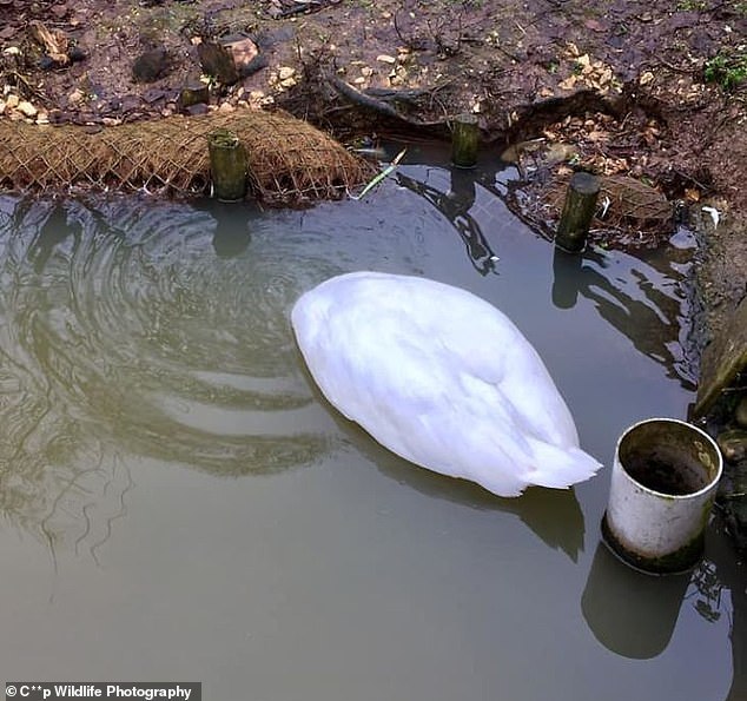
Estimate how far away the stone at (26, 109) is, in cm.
654.7
